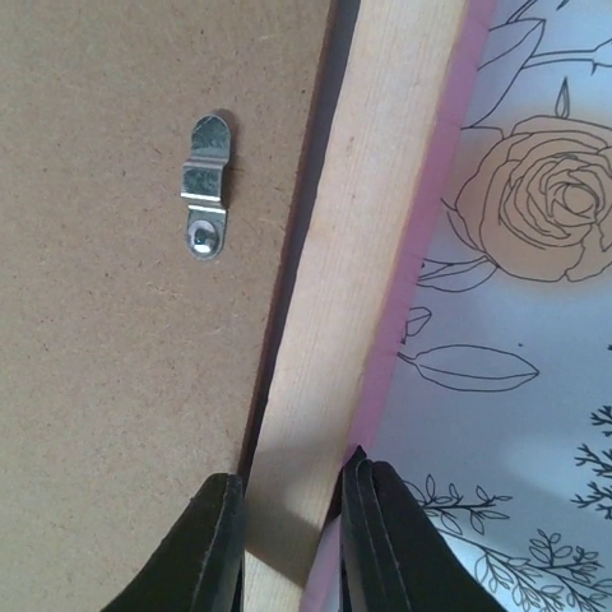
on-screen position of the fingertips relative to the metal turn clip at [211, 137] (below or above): below
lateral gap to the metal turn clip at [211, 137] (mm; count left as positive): +16
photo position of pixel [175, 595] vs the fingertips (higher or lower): lower
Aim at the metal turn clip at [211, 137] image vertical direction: up
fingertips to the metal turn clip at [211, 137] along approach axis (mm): 40
